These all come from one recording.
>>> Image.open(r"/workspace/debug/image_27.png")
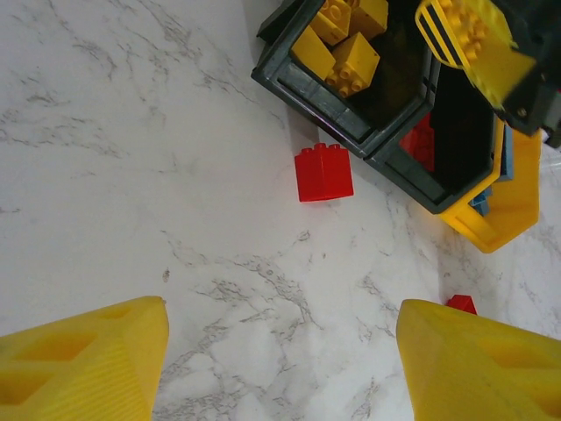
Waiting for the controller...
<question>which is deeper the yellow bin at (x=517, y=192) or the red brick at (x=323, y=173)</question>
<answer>yellow bin</answer>
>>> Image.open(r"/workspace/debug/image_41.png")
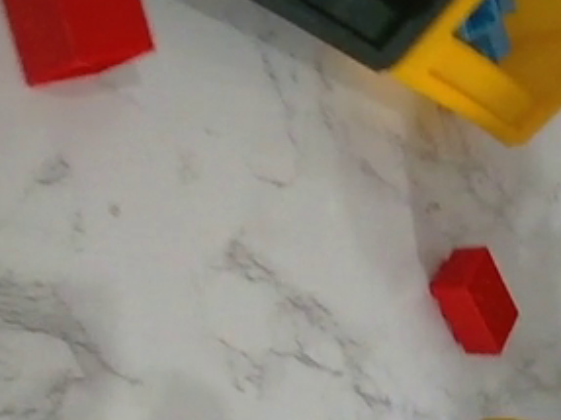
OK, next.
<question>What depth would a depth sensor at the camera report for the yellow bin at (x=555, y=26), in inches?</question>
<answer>16.6</answer>
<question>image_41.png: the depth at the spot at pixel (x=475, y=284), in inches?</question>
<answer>15.5</answer>
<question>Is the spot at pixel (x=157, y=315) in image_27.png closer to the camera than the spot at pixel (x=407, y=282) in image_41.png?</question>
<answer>Yes.</answer>
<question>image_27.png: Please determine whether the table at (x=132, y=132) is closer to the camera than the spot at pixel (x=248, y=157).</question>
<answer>Yes.</answer>
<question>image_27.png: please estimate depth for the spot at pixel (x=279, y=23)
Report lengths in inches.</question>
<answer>10.0</answer>
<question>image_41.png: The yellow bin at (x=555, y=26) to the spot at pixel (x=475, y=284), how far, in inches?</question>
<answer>5.8</answer>
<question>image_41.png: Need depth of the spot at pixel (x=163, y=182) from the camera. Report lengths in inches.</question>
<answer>11.1</answer>
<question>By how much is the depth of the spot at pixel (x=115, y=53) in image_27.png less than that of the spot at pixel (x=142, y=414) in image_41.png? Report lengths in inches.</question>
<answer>2.1</answer>
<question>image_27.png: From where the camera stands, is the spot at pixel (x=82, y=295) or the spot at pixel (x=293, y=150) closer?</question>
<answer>spot at pixel (x=82, y=295)</answer>
